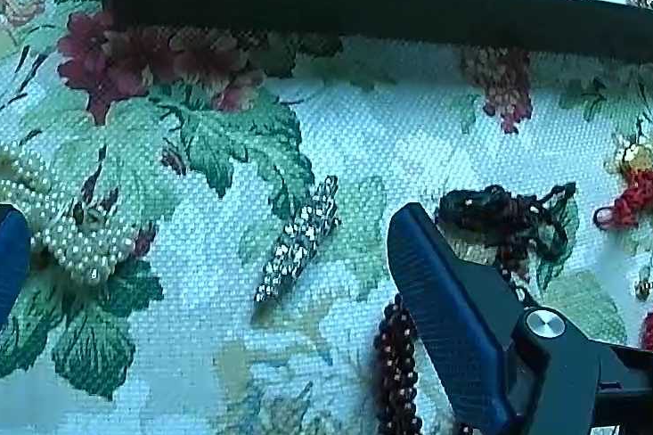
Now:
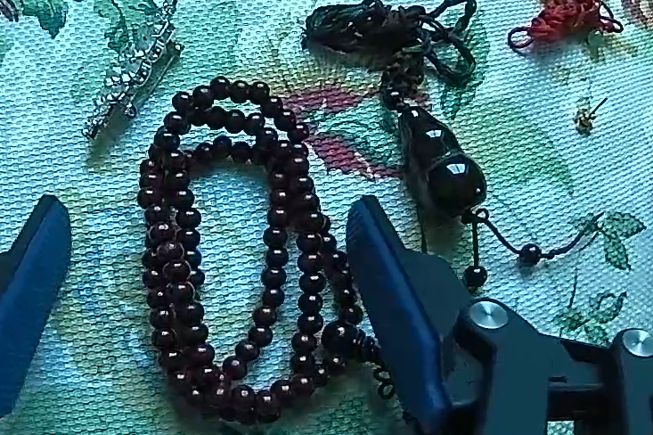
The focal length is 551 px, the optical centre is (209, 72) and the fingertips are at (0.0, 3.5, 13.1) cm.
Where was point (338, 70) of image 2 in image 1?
[461, 246]
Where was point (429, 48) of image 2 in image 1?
[534, 229]
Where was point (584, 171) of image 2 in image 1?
[637, 332]
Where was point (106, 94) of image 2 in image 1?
[277, 265]
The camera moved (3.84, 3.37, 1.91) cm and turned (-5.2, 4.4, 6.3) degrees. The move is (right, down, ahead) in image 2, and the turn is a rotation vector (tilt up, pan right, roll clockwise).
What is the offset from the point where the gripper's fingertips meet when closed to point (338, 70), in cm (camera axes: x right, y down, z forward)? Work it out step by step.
Same point in image 1: (461, 246)
Lens distortion: too large to triangulate
Estimated depth ≈ 15.1 cm
Right of the camera = (x − centre x) × depth ÷ focal length = (338 − 209) × 15.1 ÷ 551 = 3.5 cm
Down from the camera = (y − centre y) × depth ÷ focal length = (70 − 72) × 15.1 ÷ 551 = -0.1 cm
From the fingertips = (right, down, depth) − fingertips = (3.5, -0.1, 15.1) − (0.0, 3.5, 13.1) = (3.5, -3.6, 2.0) cm
Would closing now pinch that exact spot? no
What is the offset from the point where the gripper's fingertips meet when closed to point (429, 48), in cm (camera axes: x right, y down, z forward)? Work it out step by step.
Same point in image 1: (534, 229)
Lens distortion: too large to triangulate
Estimated depth ≈ 14.5 cm
Right of the camera ≈ 6.1 cm
Down from the camera ≈ -0.7 cm
From the fingertips = (right, down, depth) − fingertips = (6.1, -0.7, 14.5) − (0.0, 3.5, 13.1) = (6.1, -4.2, 1.4) cm
Would closing now pinch that exact spot? no
